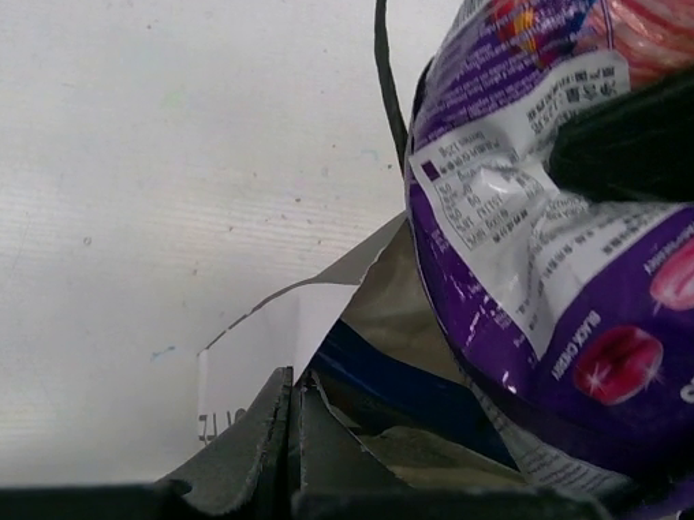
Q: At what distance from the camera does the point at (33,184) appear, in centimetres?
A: 30.5 cm.
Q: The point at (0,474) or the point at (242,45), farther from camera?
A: The point at (242,45).
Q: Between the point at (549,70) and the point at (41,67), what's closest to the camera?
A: The point at (549,70).
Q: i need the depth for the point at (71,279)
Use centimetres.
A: 30.5 cm.
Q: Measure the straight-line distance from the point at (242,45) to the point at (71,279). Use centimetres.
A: 18.9 cm.
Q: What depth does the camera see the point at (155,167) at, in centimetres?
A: 33.2 cm.
